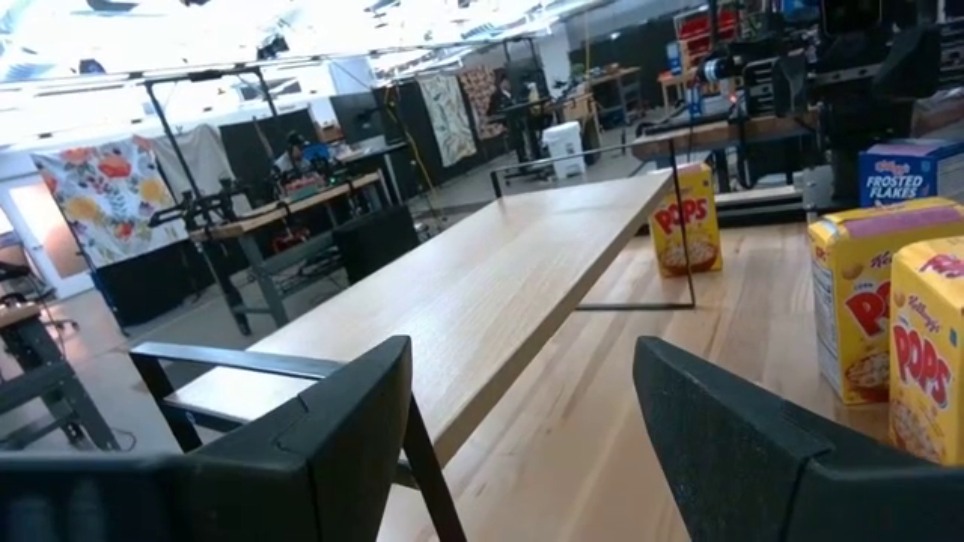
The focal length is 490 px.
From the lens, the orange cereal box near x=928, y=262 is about 23.1 centimeters away.
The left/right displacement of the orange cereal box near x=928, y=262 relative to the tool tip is 20.2 centimeters right.
